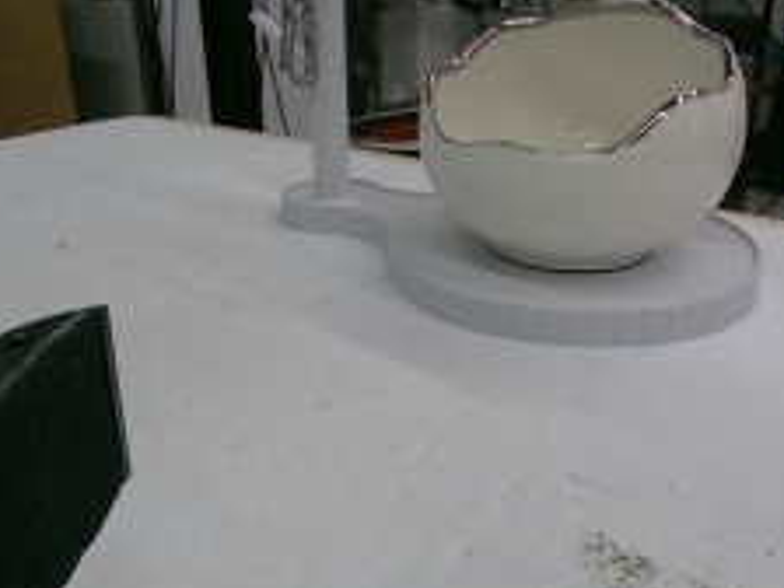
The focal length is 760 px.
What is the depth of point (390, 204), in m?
0.414
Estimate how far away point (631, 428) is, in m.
0.240
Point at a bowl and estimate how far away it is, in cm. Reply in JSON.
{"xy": [586, 110], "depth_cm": 36.6}
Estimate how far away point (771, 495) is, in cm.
20.7
